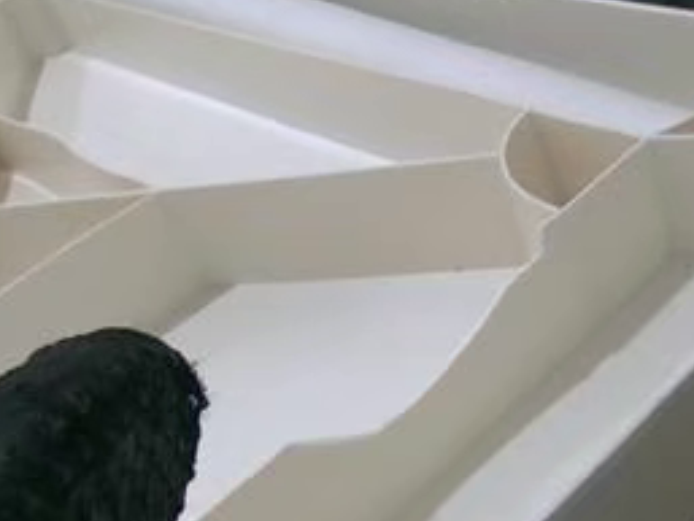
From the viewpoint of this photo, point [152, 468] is 0.092 m away.
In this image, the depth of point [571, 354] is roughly 0.198 m.
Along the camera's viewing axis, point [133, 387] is 0.090 m out.
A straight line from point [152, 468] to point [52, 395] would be 0.013 m long.
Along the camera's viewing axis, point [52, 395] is 0.082 m out.
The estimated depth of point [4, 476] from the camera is 0.073 m.
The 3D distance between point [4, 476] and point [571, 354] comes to 0.140 m.
